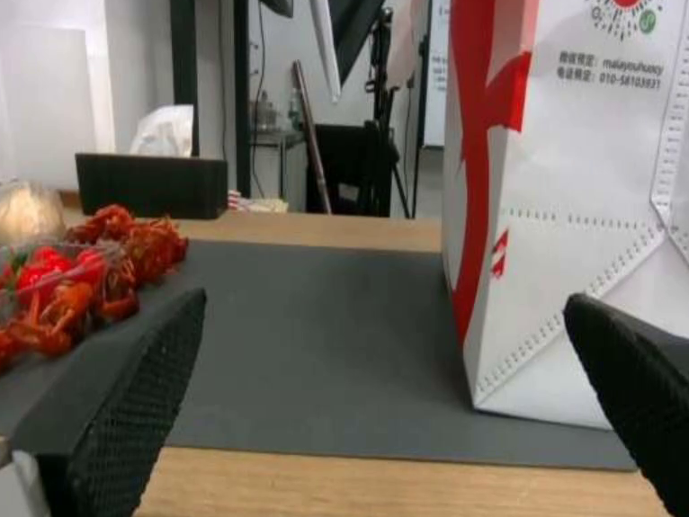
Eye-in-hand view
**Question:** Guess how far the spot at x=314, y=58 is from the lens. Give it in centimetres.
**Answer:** approximately 277.4 cm

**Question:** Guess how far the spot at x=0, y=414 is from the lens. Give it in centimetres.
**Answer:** approximately 25.8 cm

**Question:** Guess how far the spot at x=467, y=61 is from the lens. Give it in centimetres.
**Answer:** approximately 30.5 cm

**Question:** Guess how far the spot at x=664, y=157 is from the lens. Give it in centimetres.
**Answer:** approximately 22.5 cm

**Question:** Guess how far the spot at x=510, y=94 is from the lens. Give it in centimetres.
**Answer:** approximately 23.1 cm

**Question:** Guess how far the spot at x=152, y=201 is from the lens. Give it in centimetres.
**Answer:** approximately 75.1 cm

